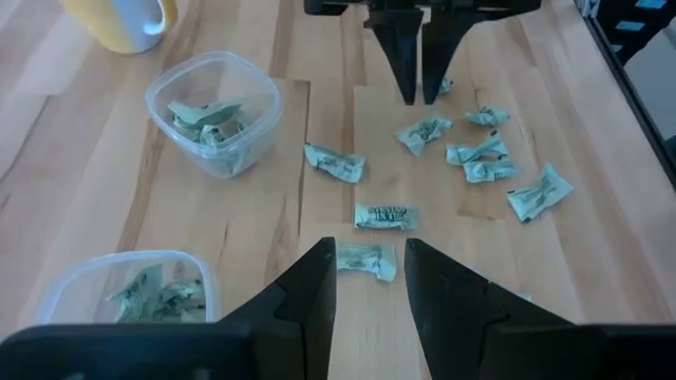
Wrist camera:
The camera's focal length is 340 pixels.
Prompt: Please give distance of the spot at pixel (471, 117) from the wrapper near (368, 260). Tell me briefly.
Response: Just about 18 centimetres.

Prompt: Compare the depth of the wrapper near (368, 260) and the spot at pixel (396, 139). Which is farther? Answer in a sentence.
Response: The spot at pixel (396, 139) is more distant.

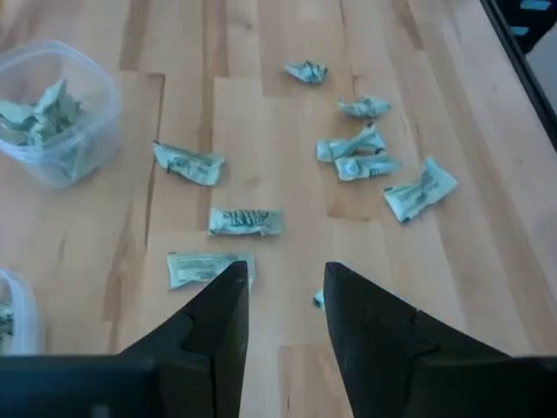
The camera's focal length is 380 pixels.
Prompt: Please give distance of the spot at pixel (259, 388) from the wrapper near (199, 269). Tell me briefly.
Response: Just about 8 centimetres.

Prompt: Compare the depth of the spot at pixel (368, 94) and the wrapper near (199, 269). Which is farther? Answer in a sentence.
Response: The spot at pixel (368, 94) is more distant.

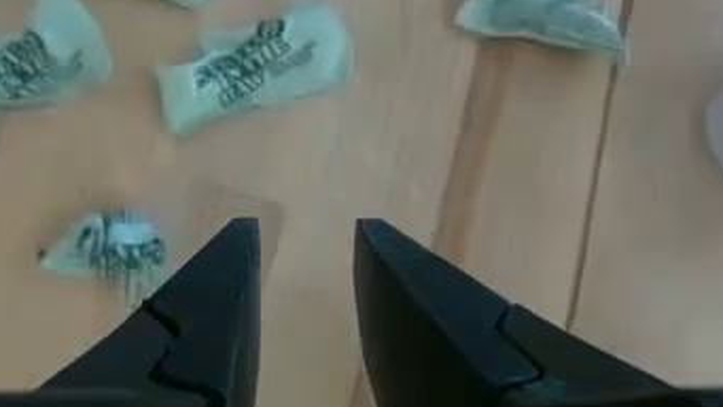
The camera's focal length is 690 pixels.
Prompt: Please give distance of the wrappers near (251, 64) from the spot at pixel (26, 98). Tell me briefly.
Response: Just about 7 centimetres.

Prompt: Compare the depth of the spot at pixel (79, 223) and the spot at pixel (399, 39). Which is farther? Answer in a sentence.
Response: The spot at pixel (399, 39) is more distant.

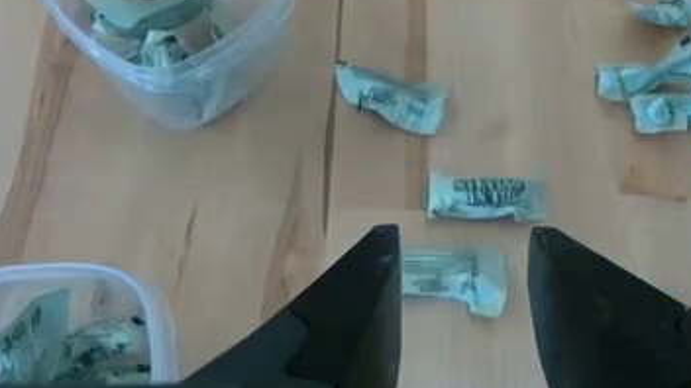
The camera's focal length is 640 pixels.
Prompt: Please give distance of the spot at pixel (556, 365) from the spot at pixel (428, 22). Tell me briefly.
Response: Just about 26 centimetres.

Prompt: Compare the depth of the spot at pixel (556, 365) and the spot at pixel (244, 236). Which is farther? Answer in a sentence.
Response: The spot at pixel (244, 236) is more distant.

